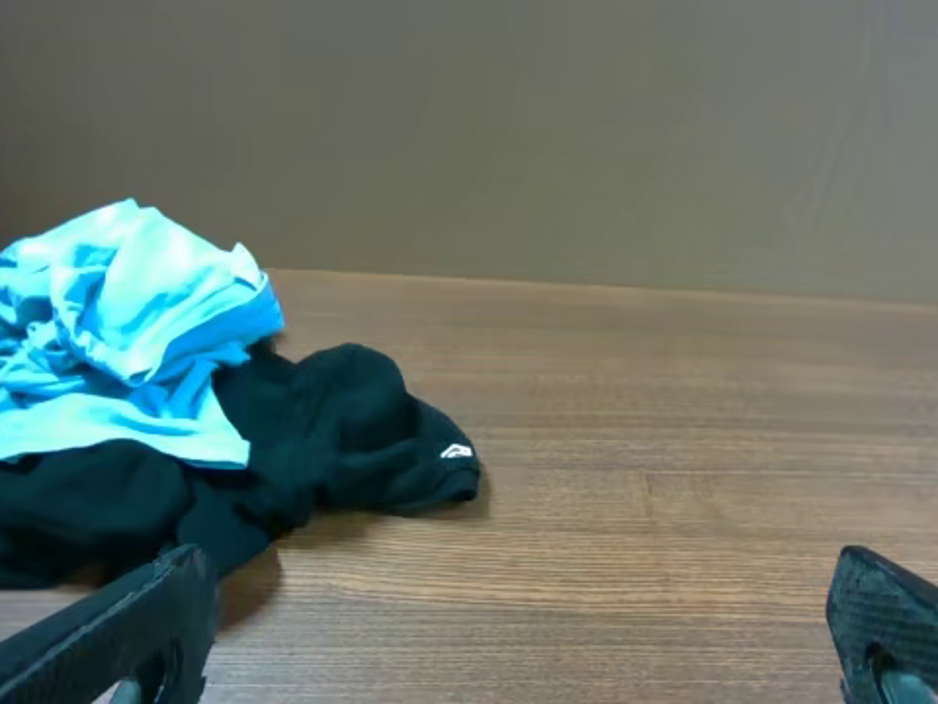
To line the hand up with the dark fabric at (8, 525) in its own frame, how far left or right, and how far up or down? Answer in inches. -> It's 8.8 inches to the left and 4.5 inches down in the gripper's frame.
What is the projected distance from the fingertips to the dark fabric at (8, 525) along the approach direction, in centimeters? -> Close to 13.9 centimeters.
